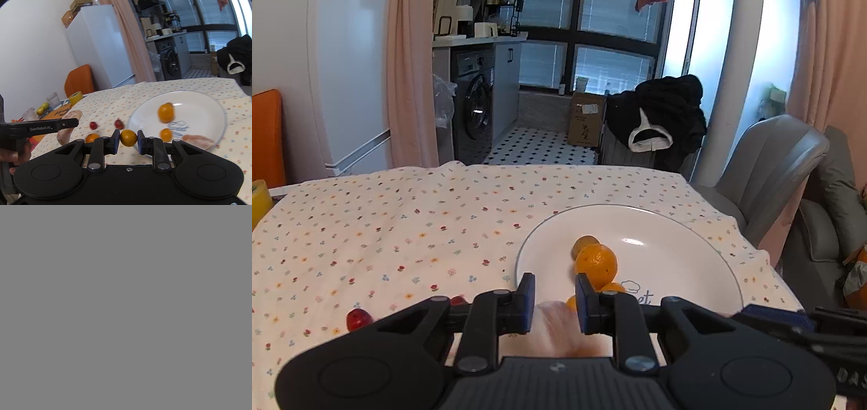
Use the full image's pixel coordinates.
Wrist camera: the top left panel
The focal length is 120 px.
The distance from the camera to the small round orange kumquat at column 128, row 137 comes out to 12.4 cm.
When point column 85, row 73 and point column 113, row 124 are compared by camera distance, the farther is point column 85, row 73.
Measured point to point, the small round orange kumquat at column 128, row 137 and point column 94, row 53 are 105.9 cm apart.
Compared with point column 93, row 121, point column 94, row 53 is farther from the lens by 64.4 cm.
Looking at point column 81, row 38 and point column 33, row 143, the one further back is point column 81, row 38.
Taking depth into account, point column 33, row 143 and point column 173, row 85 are 65.9 cm apart.
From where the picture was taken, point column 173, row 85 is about 42.4 cm away.
